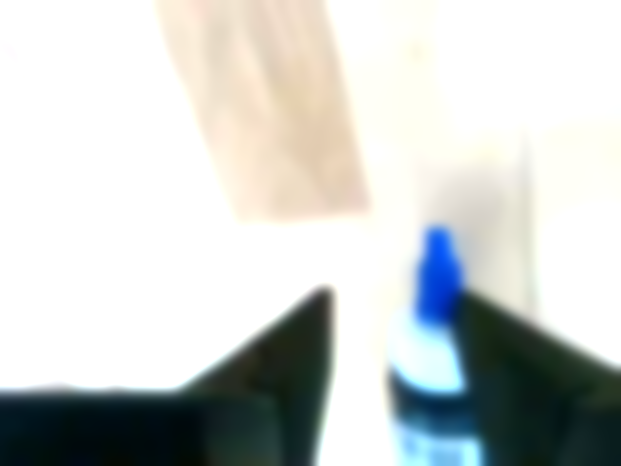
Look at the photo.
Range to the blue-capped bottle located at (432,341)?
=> 10.7 cm from the camera.
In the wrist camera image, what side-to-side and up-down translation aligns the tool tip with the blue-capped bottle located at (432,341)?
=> 0.9 cm to the right and 0.7 cm down in the gripper's own frame.
